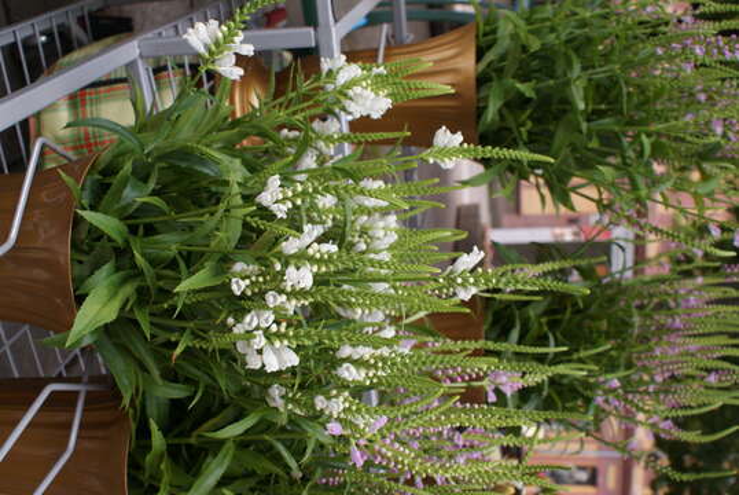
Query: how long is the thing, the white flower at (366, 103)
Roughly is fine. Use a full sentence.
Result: The maximum extent of the white flower at (366, 103) is roughly 5 cm.
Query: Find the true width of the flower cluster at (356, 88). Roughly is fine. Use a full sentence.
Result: The physical width of the flower cluster at (356, 88) comes out to 5 cm.
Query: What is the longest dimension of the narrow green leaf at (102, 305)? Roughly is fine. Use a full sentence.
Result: End to end, the narrow green leaf at (102, 305) spans about 8 cm.
